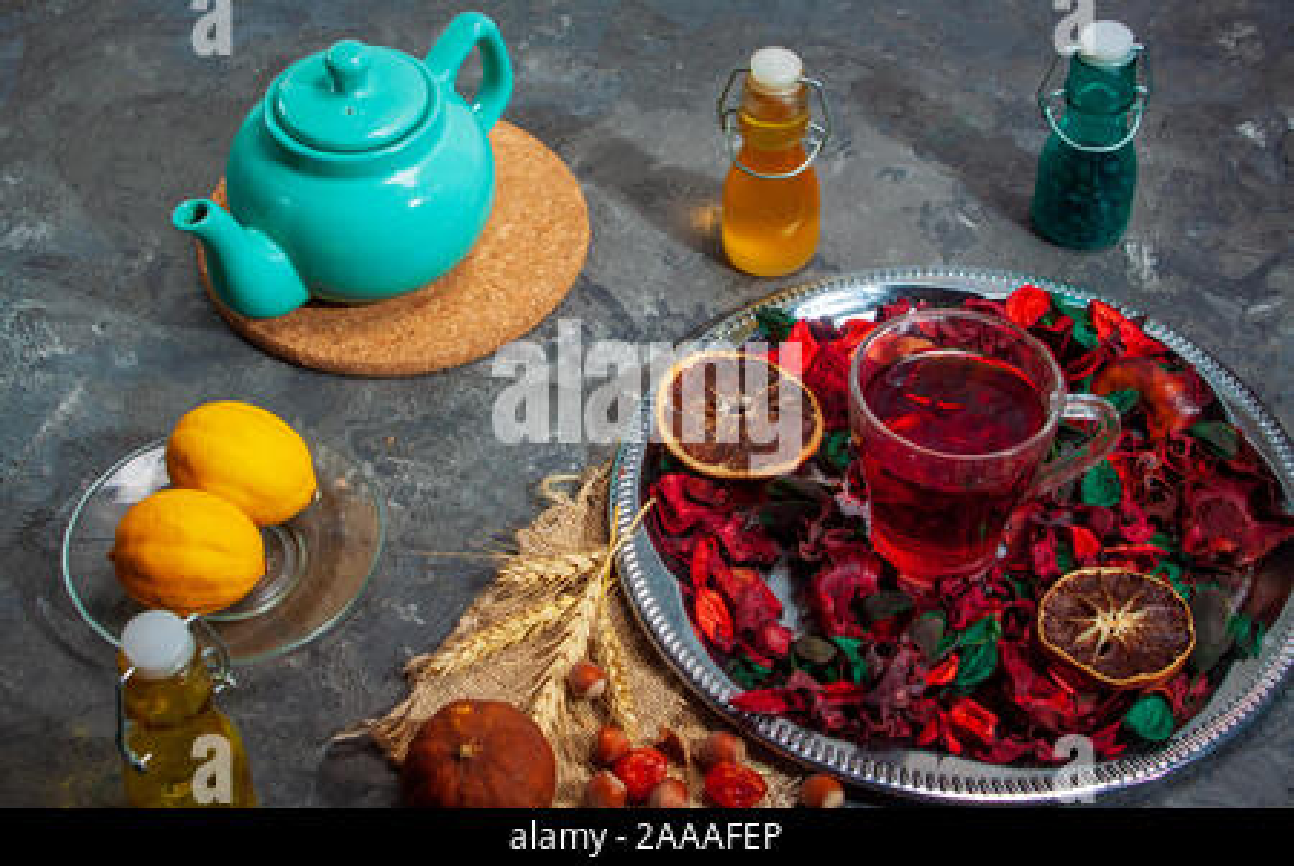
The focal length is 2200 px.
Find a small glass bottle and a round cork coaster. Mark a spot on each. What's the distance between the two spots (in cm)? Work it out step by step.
Small glass bottle: pixel (772, 171), depth ≈ 107.4 cm
Round cork coaster: pixel (458, 297), depth ≈ 110.3 cm
Gap across the image ≈ 16.6 cm
Depth gap = 110.3 - 107.4 = 2.9 cm
Straight-line distance = √(gap across the image² + depth gap²) = √(16.6² + 2.9²) = 16.9 cm
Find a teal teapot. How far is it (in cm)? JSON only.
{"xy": [355, 176], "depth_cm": 103.0}
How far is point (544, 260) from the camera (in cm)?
112.1
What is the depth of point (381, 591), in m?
0.993
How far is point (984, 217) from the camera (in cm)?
114.1
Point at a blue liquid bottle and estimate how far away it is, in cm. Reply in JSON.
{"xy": [1091, 142], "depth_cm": 108.1}
